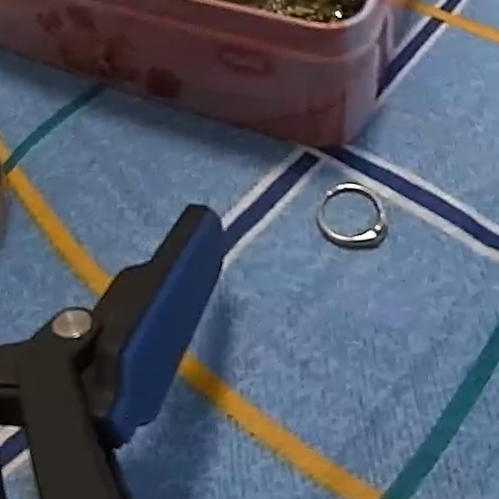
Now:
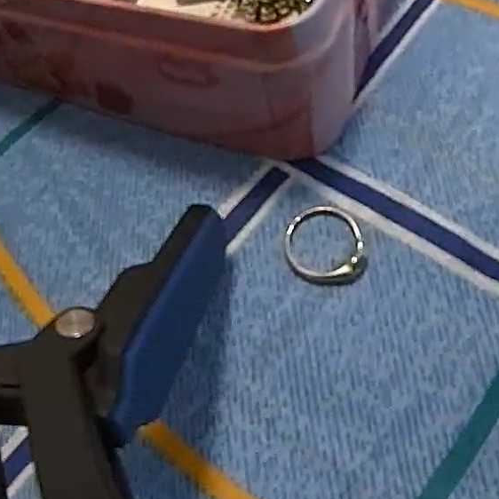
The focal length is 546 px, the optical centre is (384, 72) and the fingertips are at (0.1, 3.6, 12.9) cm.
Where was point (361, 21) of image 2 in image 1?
[384, 36]
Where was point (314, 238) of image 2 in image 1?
[342, 210]
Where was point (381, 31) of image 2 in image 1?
[397, 47]
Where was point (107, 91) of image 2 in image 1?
[159, 76]
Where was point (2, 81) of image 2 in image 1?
[47, 64]
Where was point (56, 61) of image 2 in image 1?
[112, 46]
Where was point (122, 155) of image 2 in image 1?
[168, 135]
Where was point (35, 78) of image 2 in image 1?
[84, 62]
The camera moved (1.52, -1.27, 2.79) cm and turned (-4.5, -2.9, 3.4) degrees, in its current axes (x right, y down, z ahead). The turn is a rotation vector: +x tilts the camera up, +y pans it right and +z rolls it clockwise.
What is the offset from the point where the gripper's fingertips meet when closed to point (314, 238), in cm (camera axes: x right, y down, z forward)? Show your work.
In image 1: (342, 210)
Lens distortion: small
Corrected for the turn = (342, 210) rotated by (4.5, 2.9, -3.4) degrees = (377, 166)
Disparity in y = 166 - 238 = -72 px
Pixels from centre = 166 - 72 = 94 px
Depth = (focal length * move down - pixels from centre * move ahead) / disparity = (546 * (-1.27) - 94 * 2.79) / (-72) = (-693.42 - 262.26) / (-72) = -955.68 / (-72) = 13.3 cm
Right of the camera ≈ -1.8 cm
Down from the camera ≈ 4.2 cm
Offset = (right, down, depth) - fingertips = (-1.8, 4.2, 13.3) - (0.1, 3.6, 12.9) = (-1.9, 0.6, 0.4) cm
Between the fingers? yes
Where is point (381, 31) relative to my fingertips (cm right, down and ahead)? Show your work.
In image 1: (397, 47)
Lens distortion: small
Corrected for the turn = (397, 47) rotated by (4.5, 2.9, -3.4) degrees = (422, 2)
Disparity in x = 422 - 381 = 41 px
Pixels from centre = 422 - 384 = 38 px
Depth = (focal length * move right - pixels from centre * move ahead) / disparity = (546 * 1.52 - 38 * 2.79) / 41 = (829.92 - 106.02) / 41 = 723.9 / 41 = 17.7 cm
Right of the camera = (x - centre x) * depth / focal length = (381 - 384) * 17.7 / 546 = -0.1 cm
Down from the camera = (y - centre y) * depth / focal length = (31 - 72) * 17.7 / 546 = -1.3 cm
Offset = (right, down, depth) - fingertips = (-0.1, -1.3, 17.7) - (0.1, 3.6, 12.9) = (-0.2, -4.9, 4.8) cm
Between the fingers? no
